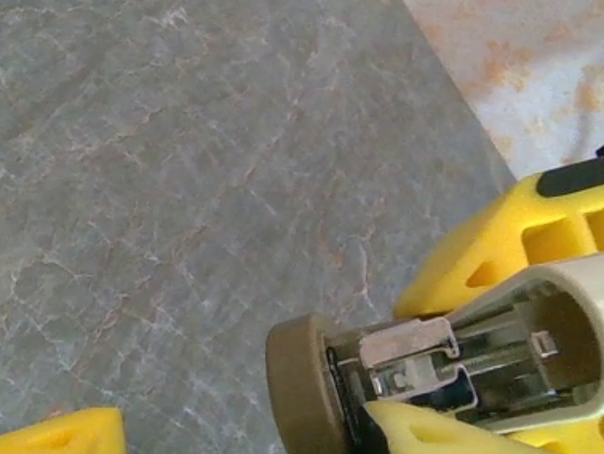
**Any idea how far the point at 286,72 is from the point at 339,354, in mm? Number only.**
318

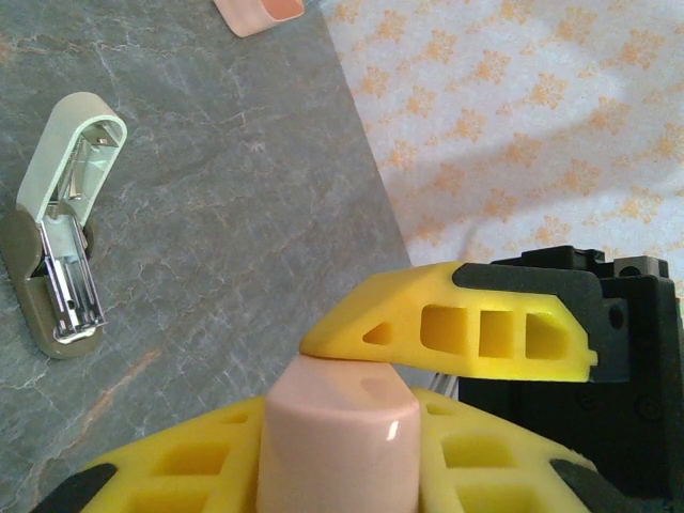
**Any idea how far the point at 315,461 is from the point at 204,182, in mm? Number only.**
288

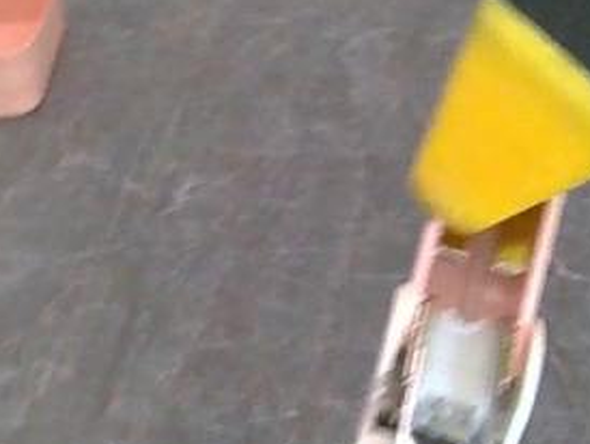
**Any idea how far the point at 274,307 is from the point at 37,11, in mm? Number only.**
317

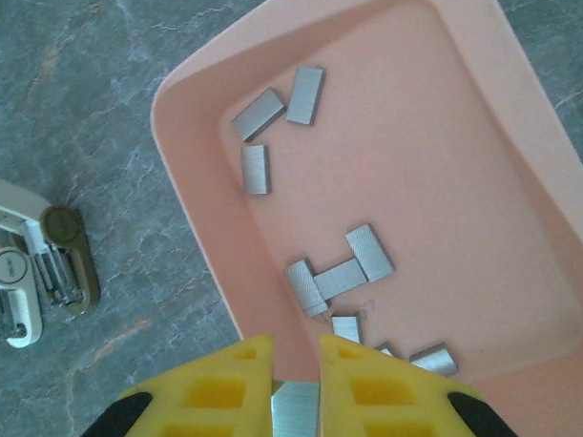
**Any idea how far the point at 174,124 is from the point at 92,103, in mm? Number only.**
92

